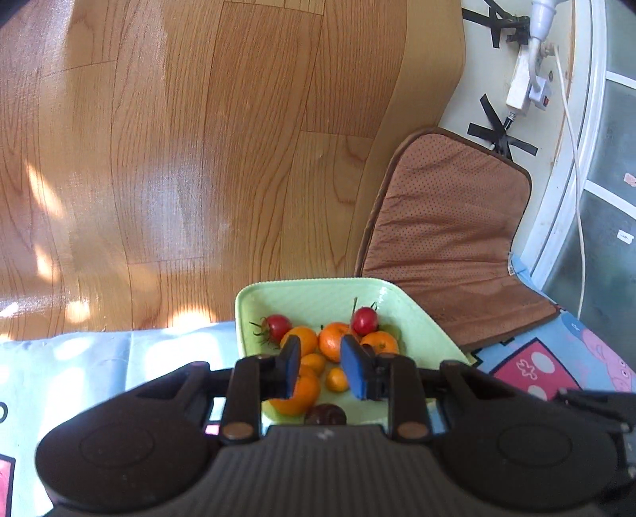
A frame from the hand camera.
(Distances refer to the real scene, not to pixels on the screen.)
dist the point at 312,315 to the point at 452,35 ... 36.5 cm
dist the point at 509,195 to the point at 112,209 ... 57.4 cm
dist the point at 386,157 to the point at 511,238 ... 38.6 cm
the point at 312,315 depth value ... 30.8 cm
